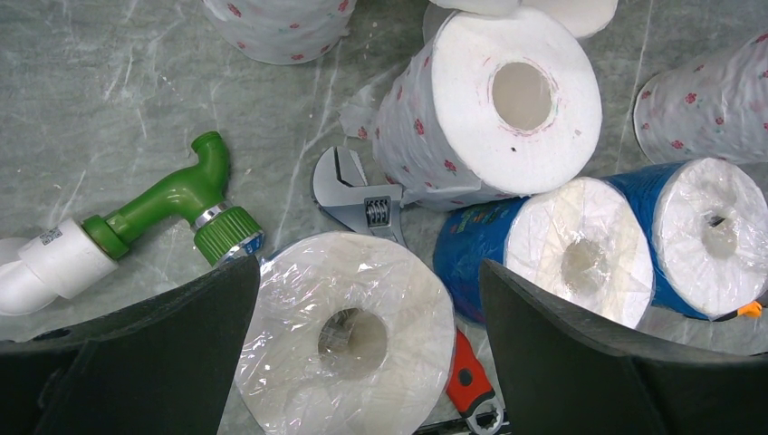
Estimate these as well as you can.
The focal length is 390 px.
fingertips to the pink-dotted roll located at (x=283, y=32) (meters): 0.179
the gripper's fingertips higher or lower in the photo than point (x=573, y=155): lower
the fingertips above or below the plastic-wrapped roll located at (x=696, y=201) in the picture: below
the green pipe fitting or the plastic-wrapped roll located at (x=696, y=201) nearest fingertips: green pipe fitting
